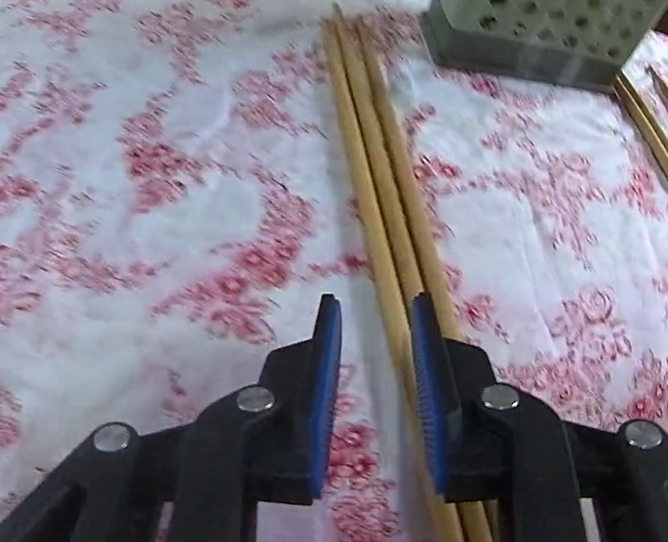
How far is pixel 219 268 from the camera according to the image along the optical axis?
150mm

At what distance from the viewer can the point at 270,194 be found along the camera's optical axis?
168 mm

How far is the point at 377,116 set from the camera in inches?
7.73

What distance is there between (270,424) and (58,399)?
81 mm

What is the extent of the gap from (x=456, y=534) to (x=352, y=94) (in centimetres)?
17.8

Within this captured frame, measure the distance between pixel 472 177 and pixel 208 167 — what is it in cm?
10.7

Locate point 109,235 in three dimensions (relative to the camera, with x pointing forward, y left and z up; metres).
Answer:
(0.148, 0.076, 0.010)

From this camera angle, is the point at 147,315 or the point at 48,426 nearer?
the point at 48,426

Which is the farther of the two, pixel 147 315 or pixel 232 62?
pixel 232 62

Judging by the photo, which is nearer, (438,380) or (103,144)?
(438,380)

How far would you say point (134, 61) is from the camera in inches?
7.63

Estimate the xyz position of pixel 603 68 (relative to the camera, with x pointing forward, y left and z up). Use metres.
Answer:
(0.232, -0.163, 0.118)

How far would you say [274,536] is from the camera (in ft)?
0.368

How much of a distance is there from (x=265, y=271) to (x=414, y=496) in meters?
0.083

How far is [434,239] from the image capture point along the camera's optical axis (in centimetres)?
16.9

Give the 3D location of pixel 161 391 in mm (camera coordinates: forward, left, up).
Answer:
(127, 50, -36)

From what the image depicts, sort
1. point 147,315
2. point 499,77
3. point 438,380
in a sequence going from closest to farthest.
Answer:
point 438,380, point 147,315, point 499,77

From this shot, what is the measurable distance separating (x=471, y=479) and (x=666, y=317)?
154mm

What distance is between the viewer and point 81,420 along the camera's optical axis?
11.7 cm

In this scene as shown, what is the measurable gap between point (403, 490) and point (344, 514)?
18 mm

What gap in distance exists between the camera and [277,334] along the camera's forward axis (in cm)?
14.2

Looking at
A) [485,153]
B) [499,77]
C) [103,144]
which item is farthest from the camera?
[499,77]

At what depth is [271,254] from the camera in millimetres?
156
